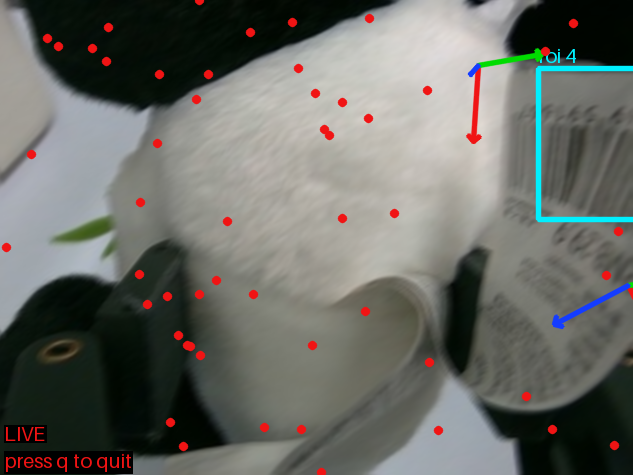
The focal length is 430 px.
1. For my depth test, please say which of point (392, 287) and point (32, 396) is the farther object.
point (392, 287)
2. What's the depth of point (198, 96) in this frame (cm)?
9.6
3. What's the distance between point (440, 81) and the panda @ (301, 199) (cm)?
3.9
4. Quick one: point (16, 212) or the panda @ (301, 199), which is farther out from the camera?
point (16, 212)
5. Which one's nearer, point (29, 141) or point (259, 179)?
point (259, 179)
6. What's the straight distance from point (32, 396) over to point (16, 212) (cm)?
28.5
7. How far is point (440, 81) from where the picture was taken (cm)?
9.4
